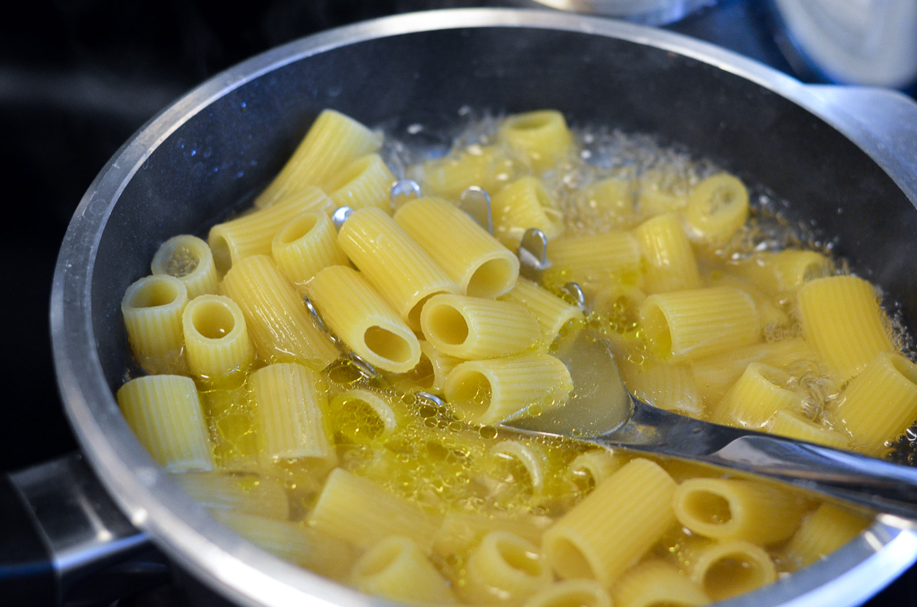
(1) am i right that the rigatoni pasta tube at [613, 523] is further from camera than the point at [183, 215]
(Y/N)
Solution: N
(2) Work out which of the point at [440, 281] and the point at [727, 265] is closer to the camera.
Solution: Of the point at [727, 265] and the point at [440, 281], the one nearer the lens is the point at [440, 281].
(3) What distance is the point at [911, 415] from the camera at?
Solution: Relative to the camera, the point at [911, 415] sits at a depth of 12.7 inches.
